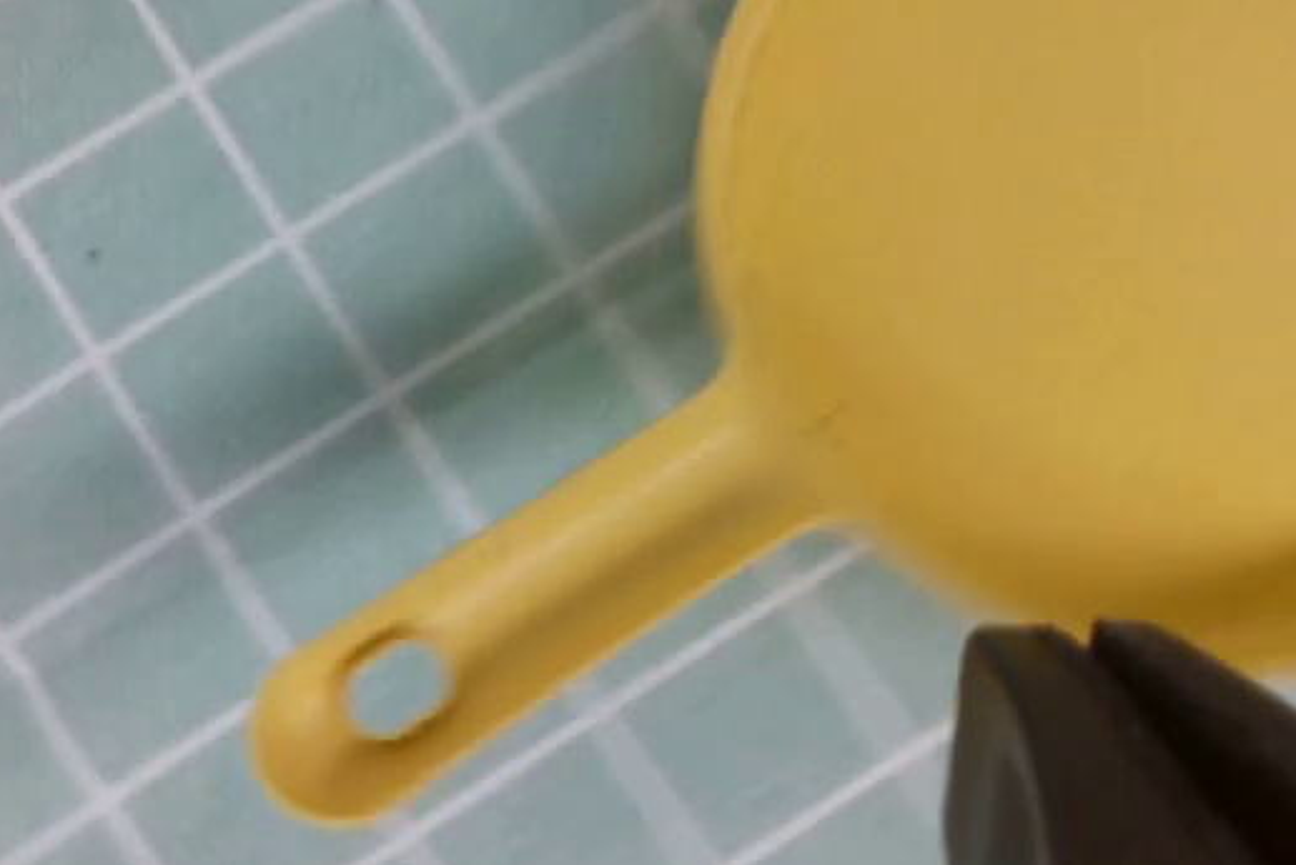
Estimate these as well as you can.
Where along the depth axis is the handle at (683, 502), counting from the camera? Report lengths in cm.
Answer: 26.4
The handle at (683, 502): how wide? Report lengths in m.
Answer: 0.029
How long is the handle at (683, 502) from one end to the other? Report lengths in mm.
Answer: 104
